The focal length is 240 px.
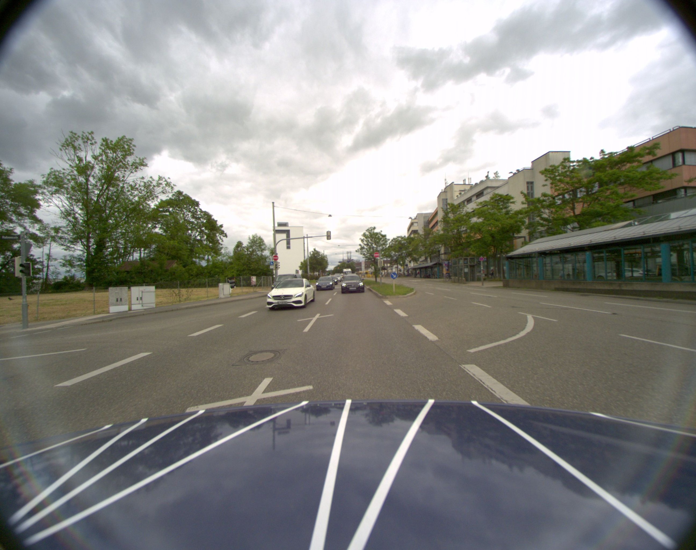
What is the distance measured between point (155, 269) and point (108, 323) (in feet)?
76.0

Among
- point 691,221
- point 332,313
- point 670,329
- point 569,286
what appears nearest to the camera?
point 670,329

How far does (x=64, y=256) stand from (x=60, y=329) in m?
18.3

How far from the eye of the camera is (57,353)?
6.11 metres

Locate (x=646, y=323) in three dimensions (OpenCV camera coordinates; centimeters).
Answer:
(801, 123, 659)

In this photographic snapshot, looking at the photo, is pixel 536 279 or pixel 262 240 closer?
pixel 536 279

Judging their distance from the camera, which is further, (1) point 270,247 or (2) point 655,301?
(1) point 270,247

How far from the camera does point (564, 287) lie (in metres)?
17.0

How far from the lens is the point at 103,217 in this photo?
25.2 metres

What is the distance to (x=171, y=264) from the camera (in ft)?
112

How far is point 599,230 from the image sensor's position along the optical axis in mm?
17435

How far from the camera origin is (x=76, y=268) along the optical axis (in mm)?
23220

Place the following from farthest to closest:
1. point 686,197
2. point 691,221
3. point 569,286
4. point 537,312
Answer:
point 686,197, point 569,286, point 691,221, point 537,312

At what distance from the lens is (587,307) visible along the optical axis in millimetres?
9486

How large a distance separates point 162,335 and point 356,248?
26.1m

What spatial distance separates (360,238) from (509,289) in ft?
58.2

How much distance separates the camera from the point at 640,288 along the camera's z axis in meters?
13.4

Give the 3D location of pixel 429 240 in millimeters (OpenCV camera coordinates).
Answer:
(20654, -9616, 63036)

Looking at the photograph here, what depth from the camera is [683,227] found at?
12.0 m

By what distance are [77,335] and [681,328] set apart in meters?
18.2

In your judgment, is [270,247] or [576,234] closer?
[576,234]

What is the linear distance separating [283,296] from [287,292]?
1.42ft

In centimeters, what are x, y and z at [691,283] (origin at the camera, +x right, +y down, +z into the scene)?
(1616, 27, 1154)
